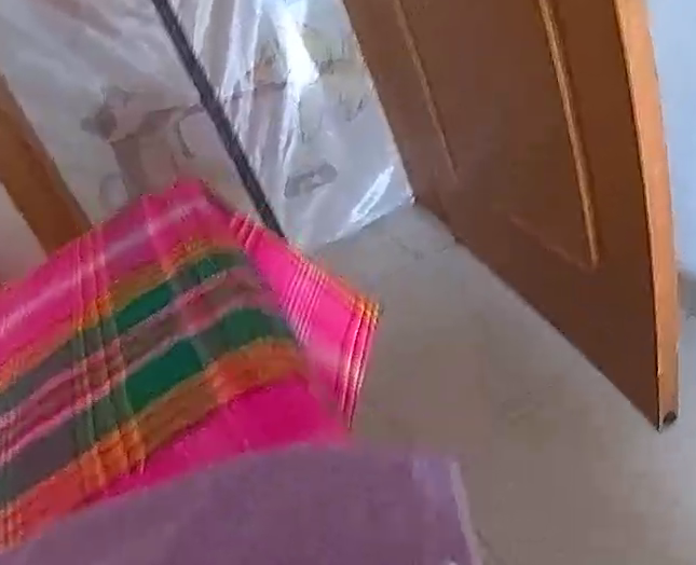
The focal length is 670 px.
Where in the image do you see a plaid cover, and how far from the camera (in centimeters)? <66, 380>, 28.7 cm
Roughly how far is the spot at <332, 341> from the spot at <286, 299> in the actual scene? 6.1 cm.
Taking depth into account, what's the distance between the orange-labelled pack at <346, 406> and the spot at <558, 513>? Can't see any orange-labelled pack.
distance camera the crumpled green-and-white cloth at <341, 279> Not in frame.
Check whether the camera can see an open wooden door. Yes.
